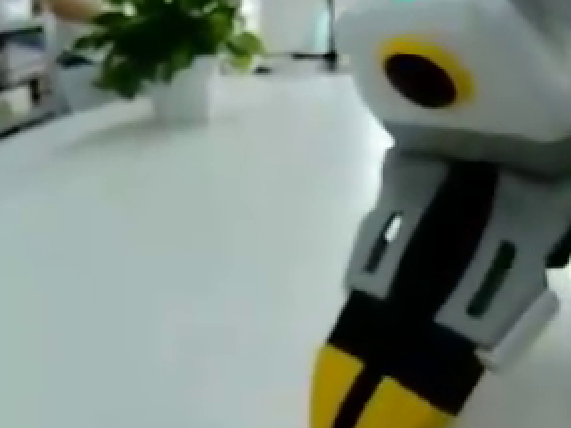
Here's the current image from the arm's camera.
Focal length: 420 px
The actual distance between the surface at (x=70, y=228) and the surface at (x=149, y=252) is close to 0.110 meters.
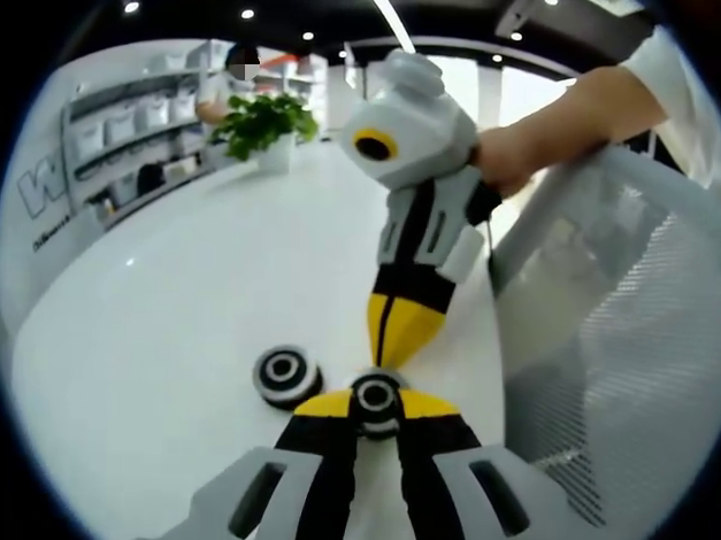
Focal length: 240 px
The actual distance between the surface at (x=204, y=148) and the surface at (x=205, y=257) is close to 2.775 meters.
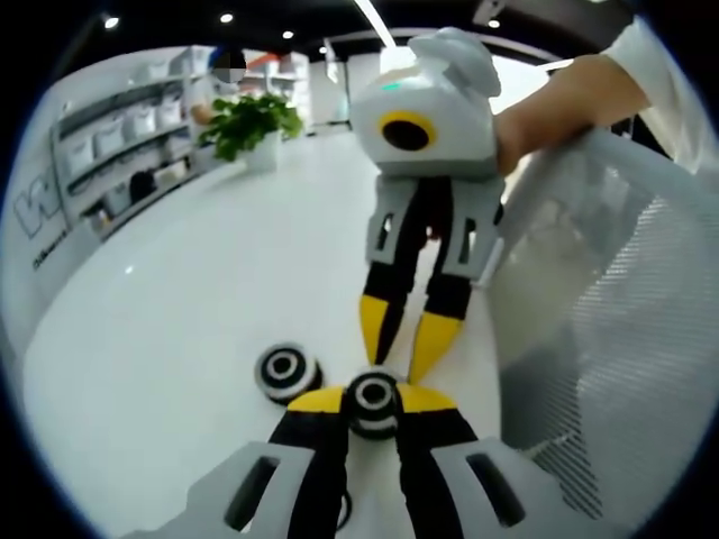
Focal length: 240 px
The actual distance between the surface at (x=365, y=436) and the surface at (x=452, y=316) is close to 0.082 meters.
